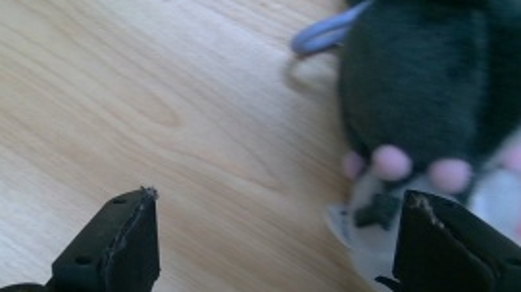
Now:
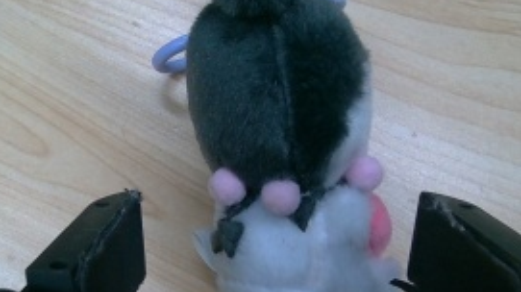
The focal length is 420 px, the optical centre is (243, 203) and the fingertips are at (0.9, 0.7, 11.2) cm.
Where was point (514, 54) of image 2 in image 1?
out of view
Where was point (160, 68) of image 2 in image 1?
[296, 48]
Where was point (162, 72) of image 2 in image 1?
[294, 52]
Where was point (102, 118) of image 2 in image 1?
[231, 93]
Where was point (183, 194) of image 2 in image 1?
[307, 172]
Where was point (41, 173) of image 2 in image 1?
[171, 143]
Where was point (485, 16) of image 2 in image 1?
out of view
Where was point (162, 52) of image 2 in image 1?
[306, 33]
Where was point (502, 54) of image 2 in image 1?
out of view
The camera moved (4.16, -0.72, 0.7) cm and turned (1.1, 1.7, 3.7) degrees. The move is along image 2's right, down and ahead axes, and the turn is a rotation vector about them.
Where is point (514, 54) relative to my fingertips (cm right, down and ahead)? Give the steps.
Match in image 1: out of view, so can't triangulate
Depth ≈ 17.1 cm
Right of the camera ≈ 11.2 cm
Down from the camera ≈ -6.1 cm
From the fingertips = (right, down, depth) − fingertips = (11.2, -6.1, 17.1) − (0.9, 0.7, 11.2) = (10.3, -6.8, 5.9) cm
Is that point where the fingertips would close? no
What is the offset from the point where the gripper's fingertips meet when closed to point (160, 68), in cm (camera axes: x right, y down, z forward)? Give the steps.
Match in image 1: (296, 48)
Lens distortion: small
Corrected for the turn = (296, 48) rotated by (-1.1, -1.7, -3.7) degrees = (273, 55)
Disparity in x = 273 − 160 = 113 px
Pixels from centre = 273 − 243 = 30 px
Depth = (focal length × move right − pixels from centre × move ahead) / disparity = (420 × 4.16 − 30 × 0.7) / 113 = (1747.2 − 21) / 113 = 1726.2 / 113 = 15.3 cm
Right of the camera = (x − centre x) × depth / focal length = (160 − 243) × 15.3 / 420 = -3.0 cm
Down from the camera = (y − centre y) × depth / focal length = (68 − 203) × 15.3 / 420 = -4.9 cm
From the fingertips = (right, down, depth) − fingertips = (-3.0, -4.9, 15.3) − (0.9, 0.7, 11.2) = (-3.9, -5.6, 4.1) cm
Is that point where the fingertips would close? no
